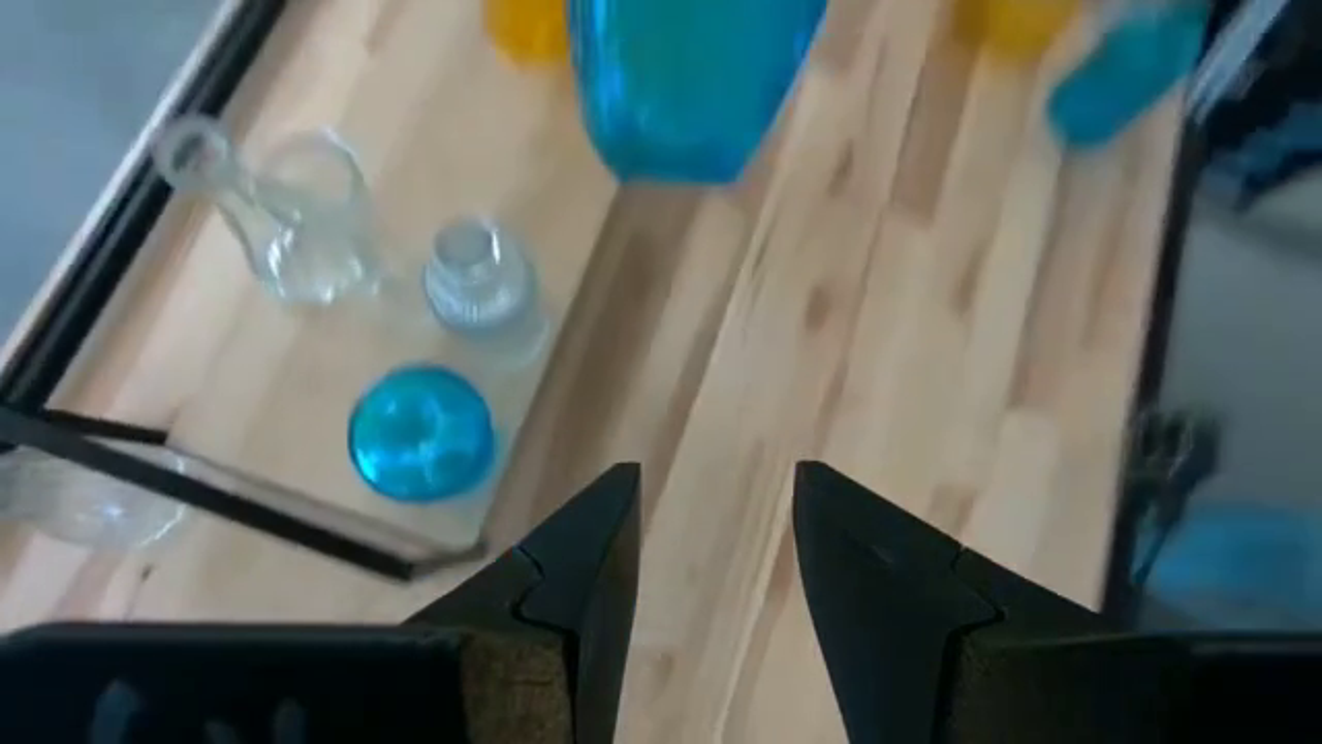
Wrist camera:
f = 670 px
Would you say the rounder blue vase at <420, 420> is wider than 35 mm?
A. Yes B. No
A

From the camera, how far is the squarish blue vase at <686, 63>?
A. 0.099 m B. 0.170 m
B

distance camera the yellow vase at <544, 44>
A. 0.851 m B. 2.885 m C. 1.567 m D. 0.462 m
D

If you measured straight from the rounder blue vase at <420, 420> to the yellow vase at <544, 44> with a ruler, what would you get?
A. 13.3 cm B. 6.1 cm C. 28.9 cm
C

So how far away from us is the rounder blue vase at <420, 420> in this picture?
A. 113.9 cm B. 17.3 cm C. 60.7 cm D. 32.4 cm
D

